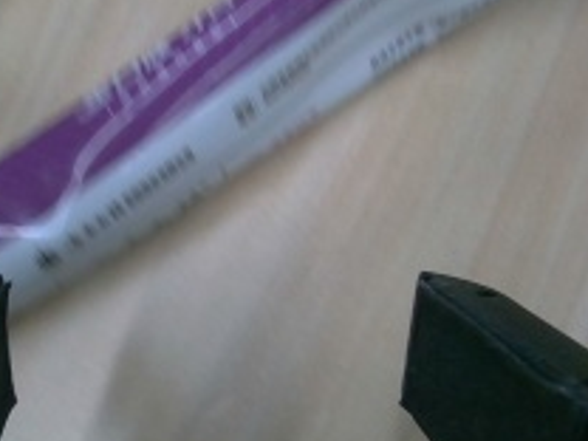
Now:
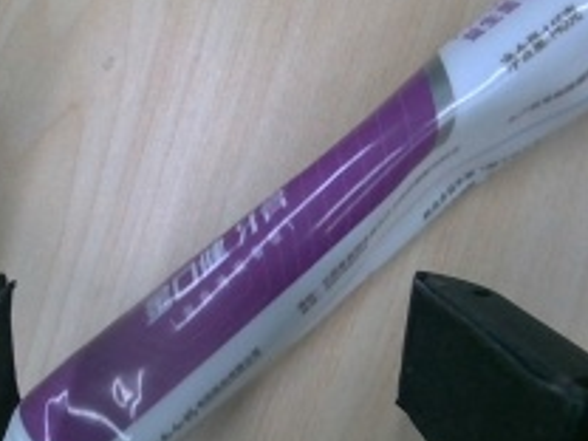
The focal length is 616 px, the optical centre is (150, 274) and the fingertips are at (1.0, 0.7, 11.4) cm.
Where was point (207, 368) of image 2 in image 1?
[138, 164]
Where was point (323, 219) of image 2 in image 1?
[265, 20]
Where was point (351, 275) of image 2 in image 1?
[296, 100]
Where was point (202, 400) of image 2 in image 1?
[129, 195]
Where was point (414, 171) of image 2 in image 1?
out of view
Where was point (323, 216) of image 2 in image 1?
[266, 17]
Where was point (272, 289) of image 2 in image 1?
[209, 86]
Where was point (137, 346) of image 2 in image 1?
[70, 133]
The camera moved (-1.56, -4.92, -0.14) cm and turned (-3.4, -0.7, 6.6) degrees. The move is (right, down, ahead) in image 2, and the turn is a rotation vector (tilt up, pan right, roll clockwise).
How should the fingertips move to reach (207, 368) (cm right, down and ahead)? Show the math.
Match in image 1: (138, 164)
Lens distortion: small
With the camera's turn undone = (138, 164) rotated by (3.4, 0.7, -6.6) degrees = (131, 128)
Shift in y = 128 - 368 = -240 px
Pixels from centre = 128 - 274 = -146 px
Depth = (focal length * move down - pixels from centre * move ahead) / shift = (616 * (-4.92) - (-146) * (-0.14)) / (-240) = (-3030.72 - 20.44) / (-240) = -3051.16 / (-240) = 12.7 cm
Right of the camera = (x - centre x) * depth / focal length = (207 - 150) * 12.7 / 616 = 1.2 cm
Down from the camera = (y - centre y) * depth / focal length = (368 - 274) * 12.7 / 616 = 1.9 cm
From the fingertips = (right, down, depth) - fingertips = (1.2, 1.9, 12.7) - (1.0, 0.7, 11.4) = (0.2, 1.2, 1.3) cm
Is that point where the fingertips would close? maybe
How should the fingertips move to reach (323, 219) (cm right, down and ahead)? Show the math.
Match in image 1: (265, 20)
Lens distortion: small
With the camera's turn undone = (265, 20) rotated by (3.4, 0.7, -6.6) degrees = (243, -37)
Shift in y = -37 - 219 = -256 px
Pixels from centre = -37 - 274 = -311 px
Depth = (focal length * move down - pixels from centre * move ahead) / shift = (616 * (-4.92) - (-311) * (-0.14)) / (-256) = (-3030.72 - 43.54) / (-256) = -3074.26 / (-256) = 12.0 cm
Right of the camera = (x - centre x) * depth / focal length = (323 - 150) * 12.0 / 616 = 3.4 cm
Down from the camera = (y - centre y) * depth / focal length = (219 - 274) * 12.0 / 616 = -1.1 cm
From the fingertips = (right, down, depth) - fingertips = (3.4, -1.1, 12.0) - (1.0, 0.7, 11.4) = (2.4, -1.8, 0.6) cm
Is that point where the fingertips would close? maybe
